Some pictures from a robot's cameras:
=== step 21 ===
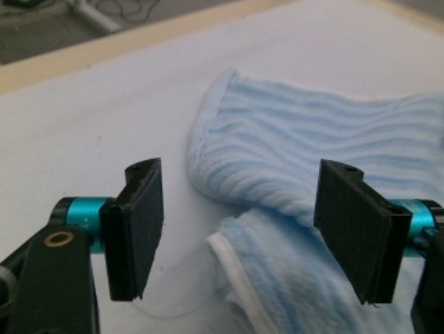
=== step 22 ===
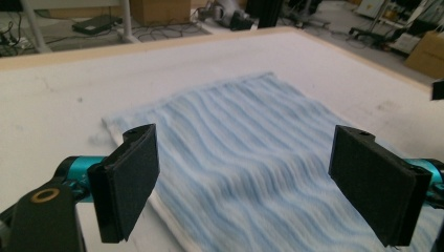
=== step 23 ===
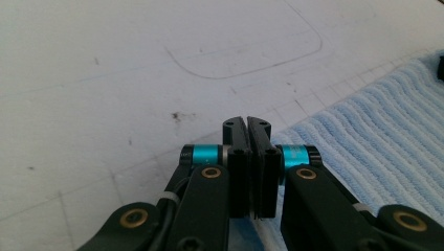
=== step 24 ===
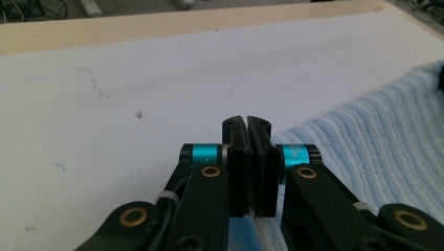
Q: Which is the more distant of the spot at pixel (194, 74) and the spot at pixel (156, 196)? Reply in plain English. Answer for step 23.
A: Looks like the spot at pixel (194, 74).
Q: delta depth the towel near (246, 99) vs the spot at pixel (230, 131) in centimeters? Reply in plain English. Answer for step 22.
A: That's about 5.3 cm.
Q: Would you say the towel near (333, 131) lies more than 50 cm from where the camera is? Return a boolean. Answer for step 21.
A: false
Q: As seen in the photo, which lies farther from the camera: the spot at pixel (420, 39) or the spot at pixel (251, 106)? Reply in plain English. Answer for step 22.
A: The spot at pixel (420, 39), it's more distant.
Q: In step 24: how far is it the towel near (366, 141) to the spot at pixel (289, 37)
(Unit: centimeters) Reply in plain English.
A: My estimate is 17.7 cm.
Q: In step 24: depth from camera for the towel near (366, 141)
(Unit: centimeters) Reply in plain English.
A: 16.8 cm from the camera.
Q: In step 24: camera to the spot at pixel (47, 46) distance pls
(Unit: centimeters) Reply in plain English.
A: Looks like 19.8 cm.
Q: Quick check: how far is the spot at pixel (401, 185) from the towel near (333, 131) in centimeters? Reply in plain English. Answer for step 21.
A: Somewhere around 6.5 cm.
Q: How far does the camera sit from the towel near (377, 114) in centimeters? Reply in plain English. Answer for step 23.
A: The towel near (377, 114) sits about 17.0 cm away.
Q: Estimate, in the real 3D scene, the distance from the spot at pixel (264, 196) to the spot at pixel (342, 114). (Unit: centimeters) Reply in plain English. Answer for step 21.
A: It comes to 13.6 cm.
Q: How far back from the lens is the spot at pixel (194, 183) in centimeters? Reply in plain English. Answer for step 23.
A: Its depth is about 6.6 cm.
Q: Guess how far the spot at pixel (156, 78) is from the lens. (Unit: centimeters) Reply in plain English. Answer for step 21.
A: 27.7 cm from the camera.
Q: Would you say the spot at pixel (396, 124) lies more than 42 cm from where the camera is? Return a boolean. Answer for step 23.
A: false
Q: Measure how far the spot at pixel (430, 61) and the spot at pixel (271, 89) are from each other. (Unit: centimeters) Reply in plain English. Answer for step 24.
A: They're about 28.9 cm apart.
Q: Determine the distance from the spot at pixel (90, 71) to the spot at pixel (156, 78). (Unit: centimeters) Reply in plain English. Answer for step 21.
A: Just about 6.1 cm.
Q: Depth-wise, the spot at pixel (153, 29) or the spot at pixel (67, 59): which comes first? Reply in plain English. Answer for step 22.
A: Looks like the spot at pixel (67, 59).
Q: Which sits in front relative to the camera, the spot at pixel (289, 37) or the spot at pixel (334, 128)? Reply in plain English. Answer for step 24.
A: the spot at pixel (334, 128)
